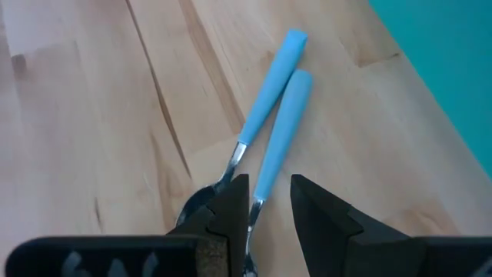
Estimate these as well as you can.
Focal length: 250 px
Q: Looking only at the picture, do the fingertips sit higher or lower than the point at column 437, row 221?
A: higher
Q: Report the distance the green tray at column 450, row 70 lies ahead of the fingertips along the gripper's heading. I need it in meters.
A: 0.056 meters
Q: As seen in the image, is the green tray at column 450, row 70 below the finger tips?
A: no
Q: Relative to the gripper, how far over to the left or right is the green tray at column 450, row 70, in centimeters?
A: 11.0 centimeters to the right
